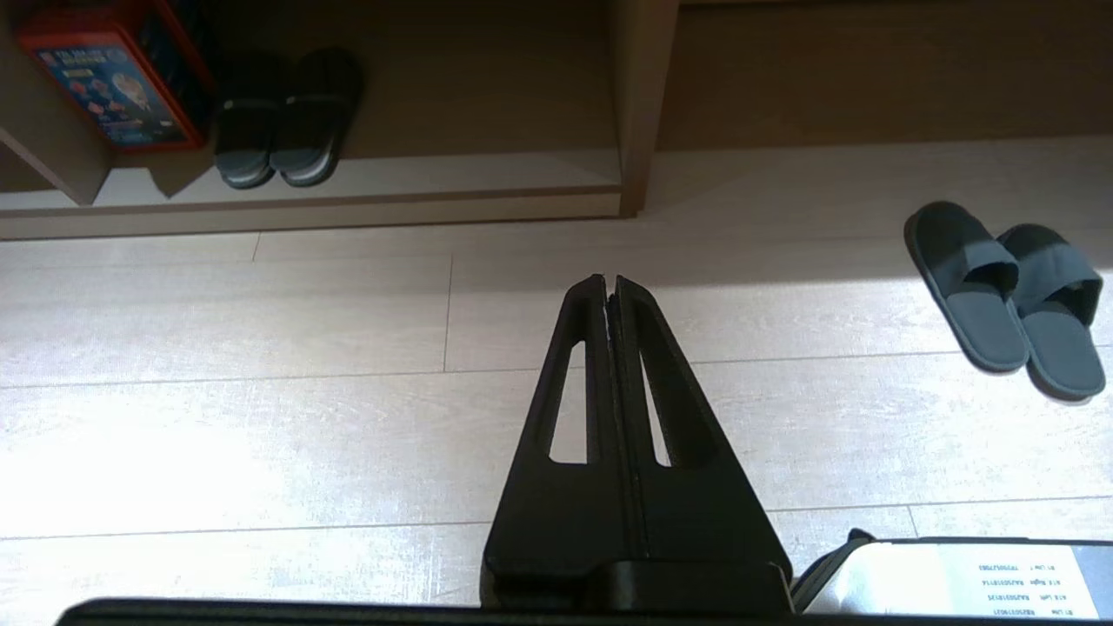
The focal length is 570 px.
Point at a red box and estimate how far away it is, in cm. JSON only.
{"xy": [102, 44], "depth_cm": 72.2}
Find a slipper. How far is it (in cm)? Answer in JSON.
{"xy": [968, 266], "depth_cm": 76.1}
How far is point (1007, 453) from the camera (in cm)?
70.0
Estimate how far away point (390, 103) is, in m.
0.91
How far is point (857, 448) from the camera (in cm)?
70.9
